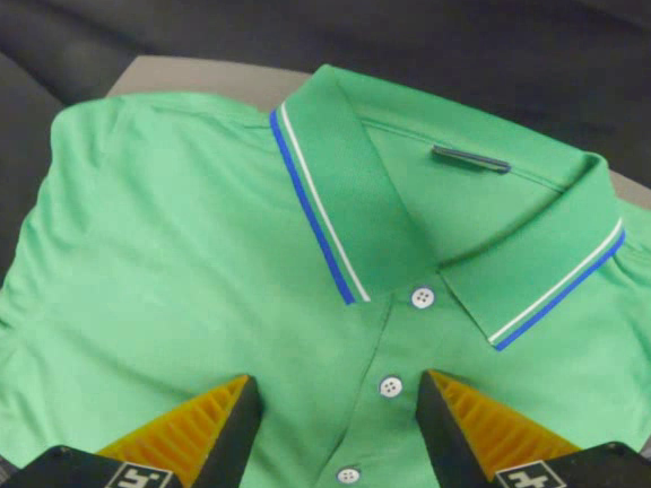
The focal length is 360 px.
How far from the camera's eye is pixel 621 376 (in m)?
0.121

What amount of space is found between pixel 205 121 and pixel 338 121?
0.064m

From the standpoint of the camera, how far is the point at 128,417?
12.6 centimetres

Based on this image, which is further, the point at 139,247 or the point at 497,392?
the point at 139,247

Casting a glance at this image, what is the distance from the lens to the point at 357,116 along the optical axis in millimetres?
143

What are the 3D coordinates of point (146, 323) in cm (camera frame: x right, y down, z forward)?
(-7.7, 3.9, 13.8)

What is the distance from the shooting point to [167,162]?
153mm

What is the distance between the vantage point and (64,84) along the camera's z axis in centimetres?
63.8

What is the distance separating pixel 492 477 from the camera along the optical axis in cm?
6.5

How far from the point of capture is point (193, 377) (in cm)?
13.2

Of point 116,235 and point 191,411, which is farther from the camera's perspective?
point 116,235

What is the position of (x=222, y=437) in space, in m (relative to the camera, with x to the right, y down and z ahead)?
(-0.032, 0.067, 0.092)

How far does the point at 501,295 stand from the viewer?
12.7 cm

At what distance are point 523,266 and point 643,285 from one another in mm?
82

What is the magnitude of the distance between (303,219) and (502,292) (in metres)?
0.084

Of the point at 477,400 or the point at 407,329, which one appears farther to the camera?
the point at 407,329

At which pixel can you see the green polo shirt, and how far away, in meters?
[176,262], 0.142 meters

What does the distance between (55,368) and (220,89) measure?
7.96 inches
